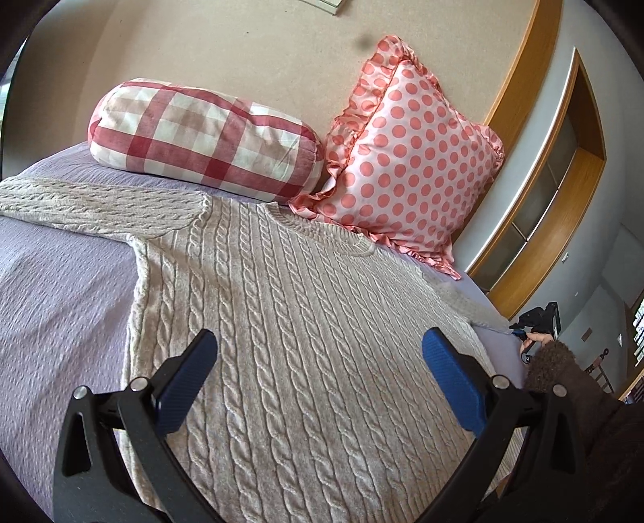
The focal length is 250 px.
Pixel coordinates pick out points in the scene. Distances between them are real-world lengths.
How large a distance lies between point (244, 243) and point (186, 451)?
230 millimetres

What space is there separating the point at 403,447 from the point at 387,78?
23.18 inches

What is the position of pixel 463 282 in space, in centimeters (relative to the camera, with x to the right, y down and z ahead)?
(43.4, 5.9, 66.1)

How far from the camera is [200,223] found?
0.27 m

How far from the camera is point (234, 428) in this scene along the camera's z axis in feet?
0.39

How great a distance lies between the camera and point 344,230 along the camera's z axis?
0.47 meters

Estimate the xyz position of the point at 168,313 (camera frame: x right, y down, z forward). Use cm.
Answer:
(-11.3, 3.7, 15.5)

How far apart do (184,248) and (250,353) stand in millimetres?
126

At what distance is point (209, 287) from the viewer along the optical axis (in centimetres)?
19.8

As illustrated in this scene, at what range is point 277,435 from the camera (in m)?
0.13

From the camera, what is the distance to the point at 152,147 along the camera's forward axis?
0.876 ft

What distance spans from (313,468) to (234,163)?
381 millimetres

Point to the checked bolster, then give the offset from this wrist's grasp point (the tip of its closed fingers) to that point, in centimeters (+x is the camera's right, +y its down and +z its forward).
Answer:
[205, 141], offset (-16.9, -21.3, 17.2)

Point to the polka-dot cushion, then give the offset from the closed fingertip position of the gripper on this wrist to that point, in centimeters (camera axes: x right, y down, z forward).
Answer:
[407,161], offset (17.4, -24.0, 31.8)

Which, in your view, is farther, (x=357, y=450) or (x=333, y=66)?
(x=333, y=66)

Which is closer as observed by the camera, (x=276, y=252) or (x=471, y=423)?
(x=471, y=423)

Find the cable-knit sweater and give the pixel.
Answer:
(306, 322)

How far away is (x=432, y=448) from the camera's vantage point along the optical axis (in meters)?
0.16

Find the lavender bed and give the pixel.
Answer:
(52, 306)

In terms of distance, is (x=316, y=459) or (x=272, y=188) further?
(x=272, y=188)

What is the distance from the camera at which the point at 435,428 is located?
0.18 m
